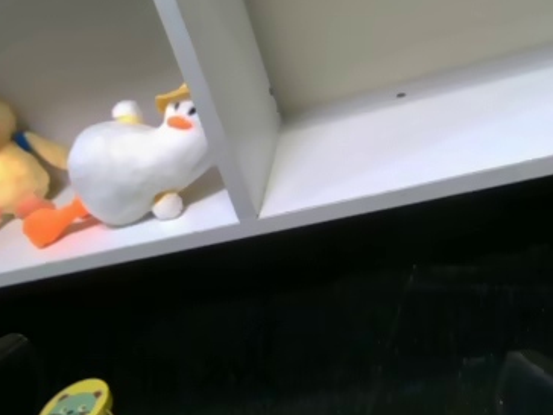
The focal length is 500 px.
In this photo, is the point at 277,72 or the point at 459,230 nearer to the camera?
the point at 459,230

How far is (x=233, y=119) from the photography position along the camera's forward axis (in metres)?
0.348

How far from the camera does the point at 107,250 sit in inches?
14.48

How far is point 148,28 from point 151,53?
0.078 feet

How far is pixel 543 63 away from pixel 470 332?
0.253m

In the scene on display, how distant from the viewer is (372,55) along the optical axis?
475mm

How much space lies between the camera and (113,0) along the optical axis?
44.1 cm

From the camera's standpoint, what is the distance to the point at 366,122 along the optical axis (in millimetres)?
427

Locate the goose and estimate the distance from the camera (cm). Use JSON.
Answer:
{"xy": [132, 160], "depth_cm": 37.3}

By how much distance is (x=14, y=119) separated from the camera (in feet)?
1.634

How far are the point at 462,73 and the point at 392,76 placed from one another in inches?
2.56

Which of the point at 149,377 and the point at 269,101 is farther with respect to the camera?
the point at 269,101

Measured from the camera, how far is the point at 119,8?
0.444 metres

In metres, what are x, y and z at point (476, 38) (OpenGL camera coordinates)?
(0.187, 0.158, -0.460)

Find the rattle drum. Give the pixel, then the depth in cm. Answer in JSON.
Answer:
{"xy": [72, 412], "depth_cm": 32.8}

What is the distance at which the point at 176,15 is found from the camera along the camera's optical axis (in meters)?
0.289

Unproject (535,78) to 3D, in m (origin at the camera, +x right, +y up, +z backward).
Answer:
(0.211, 0.105, -0.400)

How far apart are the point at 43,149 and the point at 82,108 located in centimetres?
5.7
